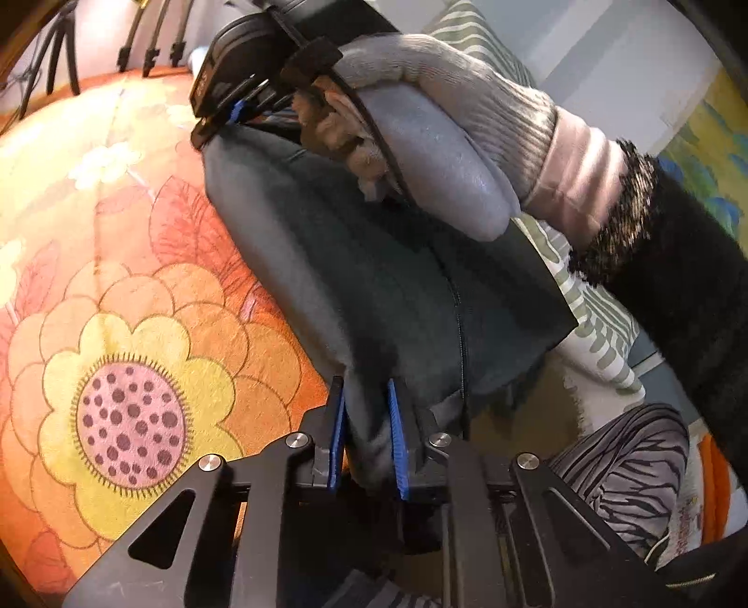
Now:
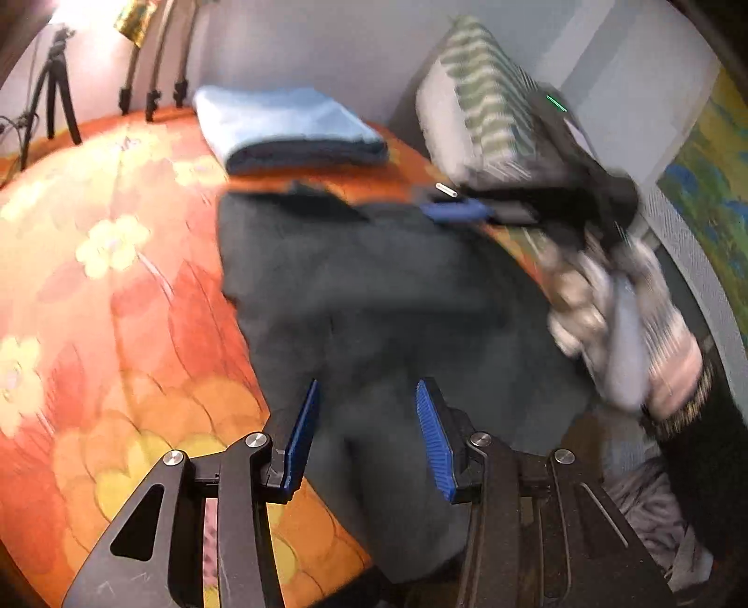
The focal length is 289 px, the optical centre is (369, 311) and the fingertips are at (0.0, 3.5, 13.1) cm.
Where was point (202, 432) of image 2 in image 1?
[163, 314]
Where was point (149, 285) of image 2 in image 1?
[135, 193]
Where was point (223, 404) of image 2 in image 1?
[188, 287]
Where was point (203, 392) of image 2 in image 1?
[171, 277]
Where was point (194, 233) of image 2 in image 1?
[182, 156]
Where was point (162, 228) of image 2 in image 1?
[153, 153]
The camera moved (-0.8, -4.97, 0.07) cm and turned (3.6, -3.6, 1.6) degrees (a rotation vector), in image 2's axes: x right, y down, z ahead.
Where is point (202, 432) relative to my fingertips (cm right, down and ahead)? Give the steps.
Match in image 1: (163, 314)
Lens distortion: too large to triangulate
Depth ≈ 11.7 cm
Right of the camera ≈ -8.3 cm
Down from the camera ≈ 6.1 cm
From the fingertips = (right, down, depth) − fingertips = (-8.3, 6.1, 11.7) − (0.0, 3.5, 13.1) = (-8.3, 2.6, -1.4) cm
Between the fingers? no
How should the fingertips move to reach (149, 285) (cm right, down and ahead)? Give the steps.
Match in image 1: (135, 193)
Lens distortion: too large to triangulate
Depth ≈ 14.7 cm
Right of the camera ≈ -14.3 cm
Down from the camera ≈ -1.7 cm
From the fingertips = (right, down, depth) − fingertips = (-14.3, -1.7, 14.7) − (0.0, 3.5, 13.1) = (-14.3, -5.2, 1.6) cm
Between the fingers? no
